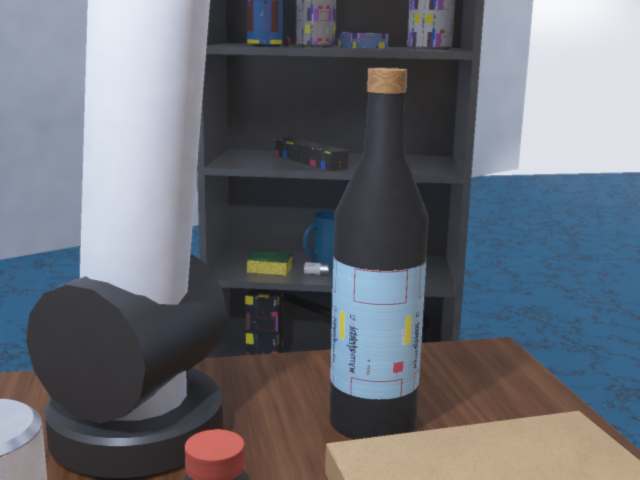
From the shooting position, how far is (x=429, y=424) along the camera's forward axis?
66.6 centimetres

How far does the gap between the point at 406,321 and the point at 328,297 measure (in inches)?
48.08

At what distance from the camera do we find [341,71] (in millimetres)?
1685

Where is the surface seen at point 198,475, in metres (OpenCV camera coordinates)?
(-0.061, 0.118, 0.383)

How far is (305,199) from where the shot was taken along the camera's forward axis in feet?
5.81

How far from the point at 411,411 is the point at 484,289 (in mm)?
2454

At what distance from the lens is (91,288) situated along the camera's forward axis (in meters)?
0.55

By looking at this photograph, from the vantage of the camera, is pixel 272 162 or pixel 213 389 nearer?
pixel 213 389

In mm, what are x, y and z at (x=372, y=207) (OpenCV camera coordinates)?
(40, -25, 588)

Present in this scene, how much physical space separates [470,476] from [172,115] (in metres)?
0.33

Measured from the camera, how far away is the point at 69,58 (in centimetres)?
328.6

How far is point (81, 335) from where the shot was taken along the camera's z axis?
0.56 meters

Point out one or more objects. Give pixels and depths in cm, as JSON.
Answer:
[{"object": "bottle", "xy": [378, 277], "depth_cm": 59.6}]

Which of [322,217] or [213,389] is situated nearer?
[213,389]

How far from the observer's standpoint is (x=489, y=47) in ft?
16.75

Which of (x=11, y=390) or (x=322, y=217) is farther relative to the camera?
(x=322, y=217)

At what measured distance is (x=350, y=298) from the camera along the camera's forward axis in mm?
610

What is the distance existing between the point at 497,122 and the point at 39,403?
498.1cm
